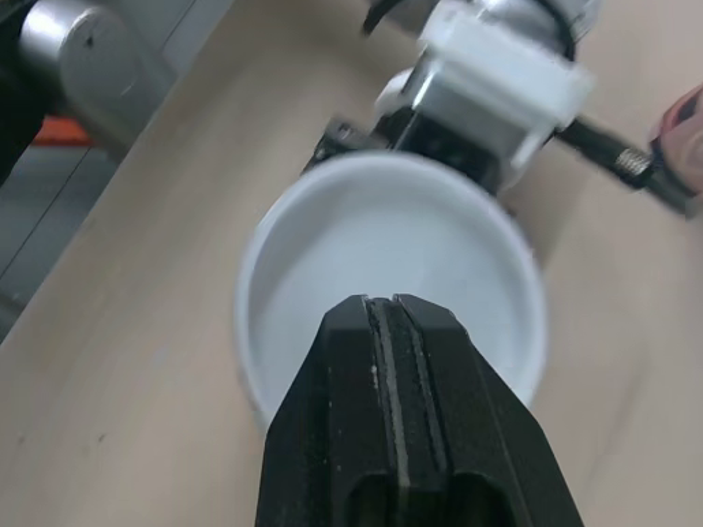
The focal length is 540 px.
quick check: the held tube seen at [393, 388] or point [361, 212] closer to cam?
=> The closer one is the held tube seen at [393, 388].
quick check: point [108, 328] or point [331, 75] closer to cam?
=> The closer one is point [108, 328].
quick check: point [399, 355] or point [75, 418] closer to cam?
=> The closer one is point [399, 355].
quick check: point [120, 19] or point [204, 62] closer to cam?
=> The closer one is point [204, 62].
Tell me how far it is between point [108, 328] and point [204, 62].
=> I get 13.4 cm.
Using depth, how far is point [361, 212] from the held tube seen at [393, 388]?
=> My estimate is 5.6 cm.
